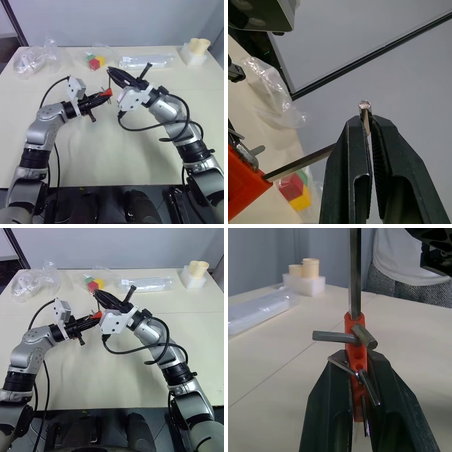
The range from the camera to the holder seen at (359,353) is 8 centimetres.
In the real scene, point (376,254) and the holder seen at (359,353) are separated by 82 centimetres, point to point.
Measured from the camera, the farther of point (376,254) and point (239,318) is point (376,254).
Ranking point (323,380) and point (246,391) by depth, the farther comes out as point (246,391).
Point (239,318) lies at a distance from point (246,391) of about 18 centimetres.
